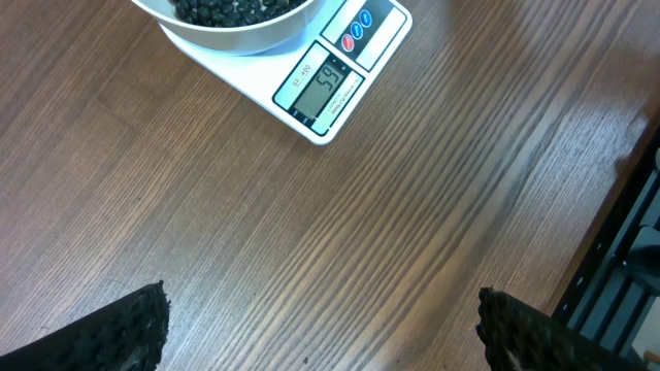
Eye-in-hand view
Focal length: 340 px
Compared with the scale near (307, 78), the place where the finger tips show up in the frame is lower.
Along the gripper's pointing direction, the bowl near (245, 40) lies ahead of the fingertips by 16.8 centimetres.
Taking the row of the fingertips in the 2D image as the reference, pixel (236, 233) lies above it.
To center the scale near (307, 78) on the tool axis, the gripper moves 2.0 centimetres to the left and 2.9 centimetres up.
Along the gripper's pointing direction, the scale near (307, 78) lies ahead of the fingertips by 22.6 centimetres.
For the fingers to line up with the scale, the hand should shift 2.0 centimetres to the left.
